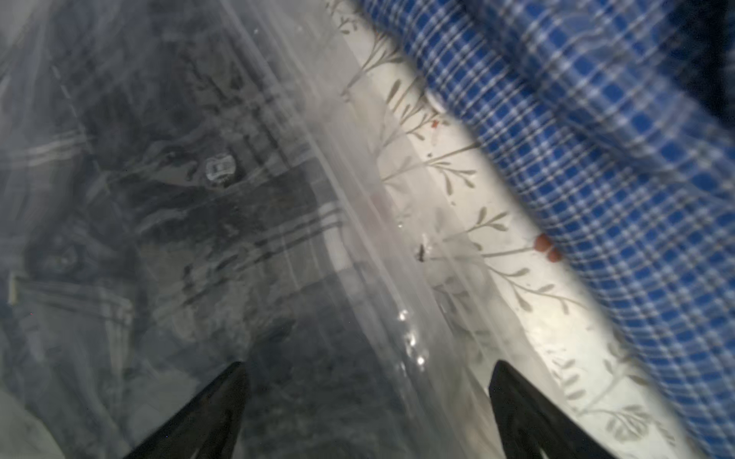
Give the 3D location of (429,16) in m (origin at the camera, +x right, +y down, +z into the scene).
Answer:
(0.022, -0.069, 0.089)

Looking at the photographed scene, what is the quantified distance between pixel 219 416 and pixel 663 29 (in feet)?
0.554

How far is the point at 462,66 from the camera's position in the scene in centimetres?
8.9

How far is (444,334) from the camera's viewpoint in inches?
4.58

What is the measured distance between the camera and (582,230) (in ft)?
0.287

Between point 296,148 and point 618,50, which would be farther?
point 296,148

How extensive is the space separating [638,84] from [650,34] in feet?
0.081

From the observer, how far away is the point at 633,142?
0.220 feet

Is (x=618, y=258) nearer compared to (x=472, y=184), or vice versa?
(x=618, y=258)

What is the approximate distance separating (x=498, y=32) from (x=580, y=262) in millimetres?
78

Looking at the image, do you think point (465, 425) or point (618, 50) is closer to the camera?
point (618, 50)

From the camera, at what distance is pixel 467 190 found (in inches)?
4.38

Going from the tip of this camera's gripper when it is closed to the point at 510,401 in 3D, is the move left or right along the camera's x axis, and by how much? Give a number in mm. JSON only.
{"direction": "right", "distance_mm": 45}

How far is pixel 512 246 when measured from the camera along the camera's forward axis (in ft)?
0.357

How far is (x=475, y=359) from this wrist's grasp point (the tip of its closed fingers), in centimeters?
5.2

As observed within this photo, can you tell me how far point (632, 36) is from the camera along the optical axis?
0.075 m

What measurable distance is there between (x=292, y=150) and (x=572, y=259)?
123mm

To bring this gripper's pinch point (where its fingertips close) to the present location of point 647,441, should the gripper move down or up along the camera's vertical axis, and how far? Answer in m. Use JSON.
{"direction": "down", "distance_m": 0.029}

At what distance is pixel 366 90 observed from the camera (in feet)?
0.384

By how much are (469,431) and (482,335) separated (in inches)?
1.65

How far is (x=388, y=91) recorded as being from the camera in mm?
115

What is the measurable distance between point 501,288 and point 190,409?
0.116m

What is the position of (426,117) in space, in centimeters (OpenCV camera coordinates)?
(2.6, -4.5, 11.3)

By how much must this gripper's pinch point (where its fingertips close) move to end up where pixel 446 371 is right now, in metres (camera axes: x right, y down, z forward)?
(0.036, 0.011, 0.021)

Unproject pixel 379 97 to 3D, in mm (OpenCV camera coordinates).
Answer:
(6, -55, 116)
